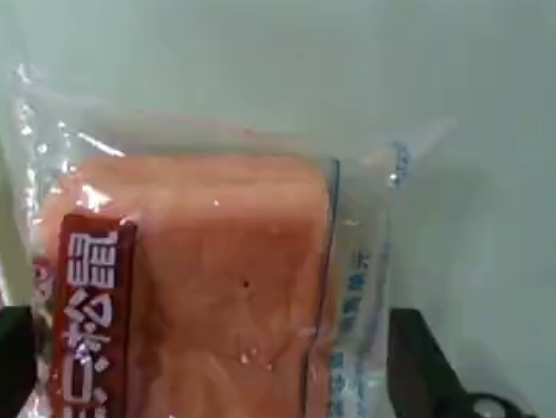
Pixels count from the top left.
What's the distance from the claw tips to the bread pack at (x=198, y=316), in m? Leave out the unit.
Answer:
0.013
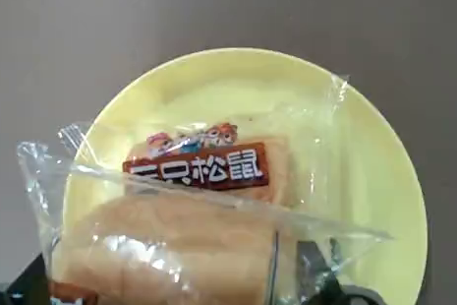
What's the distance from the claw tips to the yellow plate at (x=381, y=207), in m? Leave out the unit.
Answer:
0.105
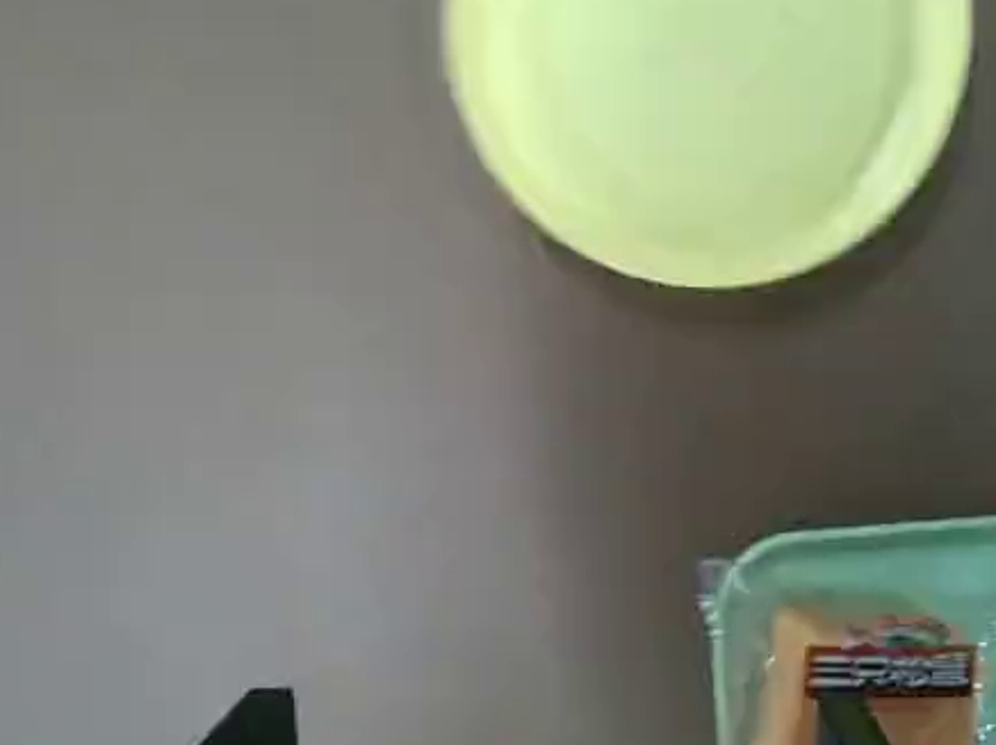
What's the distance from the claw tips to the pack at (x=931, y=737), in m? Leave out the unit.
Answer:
0.211
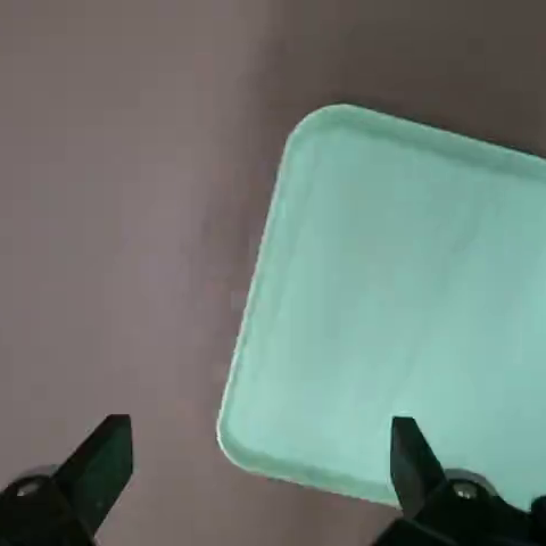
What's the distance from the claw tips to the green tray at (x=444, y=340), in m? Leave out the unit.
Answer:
0.185
